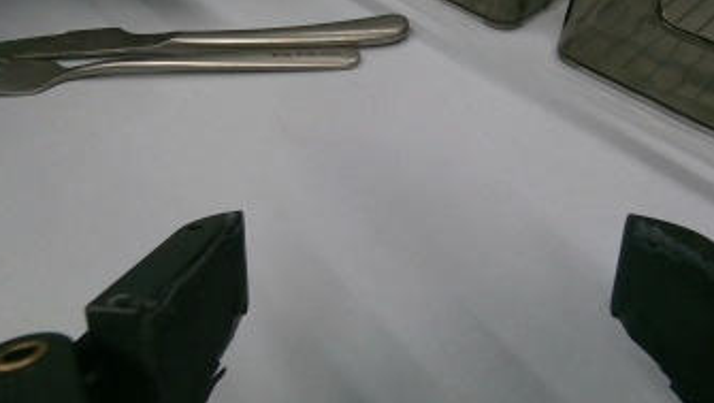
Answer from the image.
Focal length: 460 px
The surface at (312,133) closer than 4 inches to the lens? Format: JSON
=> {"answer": false}
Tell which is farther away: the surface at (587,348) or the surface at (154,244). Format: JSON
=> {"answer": "surface at (154,244)"}
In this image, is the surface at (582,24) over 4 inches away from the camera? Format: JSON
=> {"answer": true}
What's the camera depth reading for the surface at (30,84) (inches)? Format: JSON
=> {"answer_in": 8.1}
